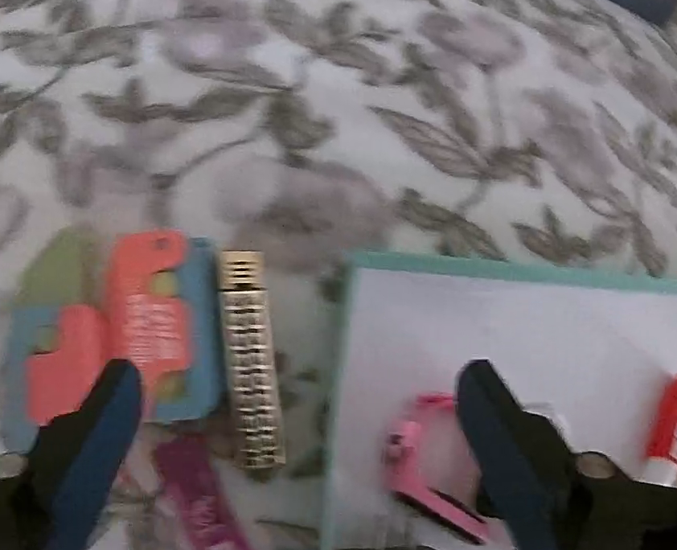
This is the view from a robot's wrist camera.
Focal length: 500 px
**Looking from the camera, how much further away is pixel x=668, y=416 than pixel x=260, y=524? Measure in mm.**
Pixel x=668, y=416 is 36 mm farther back.

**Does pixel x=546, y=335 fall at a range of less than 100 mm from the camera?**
No

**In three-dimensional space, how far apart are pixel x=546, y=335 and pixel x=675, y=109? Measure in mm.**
approx 245 mm

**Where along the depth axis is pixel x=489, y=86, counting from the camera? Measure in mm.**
Estimated at 259 mm.

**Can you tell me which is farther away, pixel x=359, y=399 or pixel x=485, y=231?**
The more distant is pixel x=485, y=231.

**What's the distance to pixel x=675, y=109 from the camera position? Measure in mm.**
Estimated at 306 mm.

